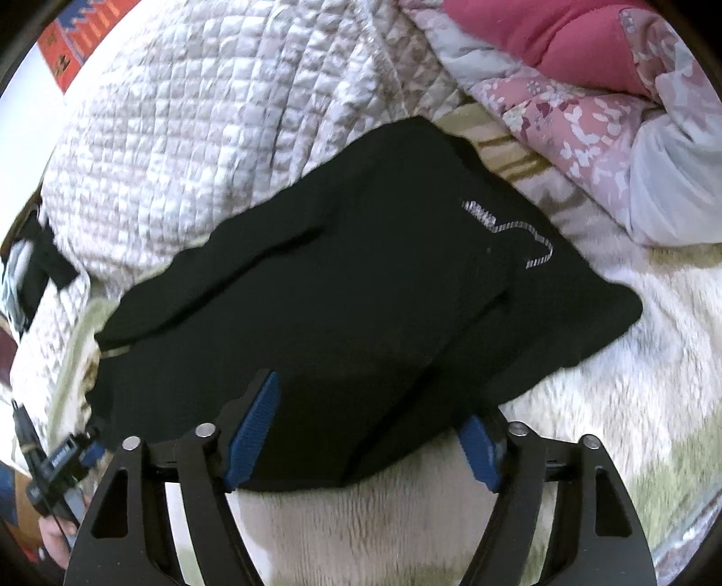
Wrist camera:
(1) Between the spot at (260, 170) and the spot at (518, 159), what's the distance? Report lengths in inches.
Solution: 14 in
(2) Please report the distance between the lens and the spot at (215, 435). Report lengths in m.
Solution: 0.07 m
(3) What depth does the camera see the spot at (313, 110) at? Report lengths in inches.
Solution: 13 in
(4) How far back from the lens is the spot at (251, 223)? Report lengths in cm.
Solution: 31 cm
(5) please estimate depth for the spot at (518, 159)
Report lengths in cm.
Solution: 21 cm
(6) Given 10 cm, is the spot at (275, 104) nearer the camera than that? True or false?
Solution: False
